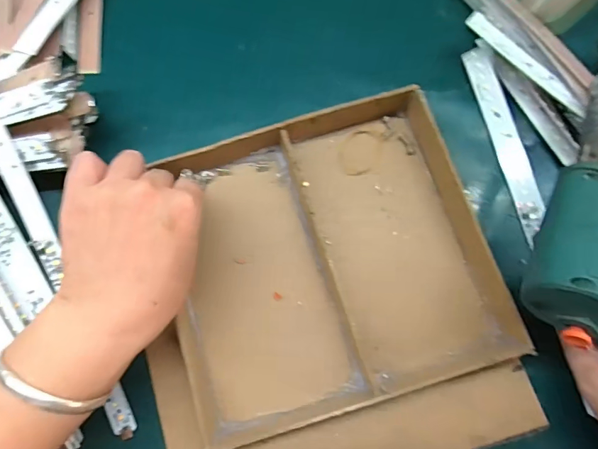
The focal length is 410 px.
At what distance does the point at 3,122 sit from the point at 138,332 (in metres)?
0.187

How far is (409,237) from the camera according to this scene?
0.327m

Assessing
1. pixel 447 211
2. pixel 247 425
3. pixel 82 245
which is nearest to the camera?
pixel 82 245

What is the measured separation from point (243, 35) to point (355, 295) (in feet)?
0.824

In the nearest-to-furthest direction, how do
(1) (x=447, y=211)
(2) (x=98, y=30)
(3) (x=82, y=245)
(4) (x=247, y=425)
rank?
(3) (x=82, y=245)
(4) (x=247, y=425)
(1) (x=447, y=211)
(2) (x=98, y=30)

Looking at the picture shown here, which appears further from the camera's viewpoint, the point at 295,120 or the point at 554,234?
the point at 295,120

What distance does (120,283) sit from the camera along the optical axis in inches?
8.59

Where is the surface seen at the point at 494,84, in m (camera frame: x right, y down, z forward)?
(0.156, -0.114, 0.346)

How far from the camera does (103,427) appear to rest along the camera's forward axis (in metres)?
0.286

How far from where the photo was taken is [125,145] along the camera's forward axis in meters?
0.338

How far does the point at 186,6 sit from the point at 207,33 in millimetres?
34

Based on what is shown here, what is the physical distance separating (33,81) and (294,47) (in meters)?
0.217

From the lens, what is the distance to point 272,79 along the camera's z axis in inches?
14.37

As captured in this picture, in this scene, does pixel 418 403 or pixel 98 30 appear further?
pixel 98 30

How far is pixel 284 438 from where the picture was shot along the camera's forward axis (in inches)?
11.52

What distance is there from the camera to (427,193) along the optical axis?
0.331m

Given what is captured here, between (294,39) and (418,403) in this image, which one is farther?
(294,39)

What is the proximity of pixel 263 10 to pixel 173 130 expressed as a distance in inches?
5.63

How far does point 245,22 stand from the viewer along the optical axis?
375 mm

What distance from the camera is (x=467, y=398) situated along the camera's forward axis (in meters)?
0.304

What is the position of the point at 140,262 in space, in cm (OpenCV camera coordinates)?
(-8.8, 2.1, 22.2)

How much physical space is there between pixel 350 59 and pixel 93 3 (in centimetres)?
24.0

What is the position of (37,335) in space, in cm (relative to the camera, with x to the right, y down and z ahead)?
(-13.8, 5.9, 20.9)
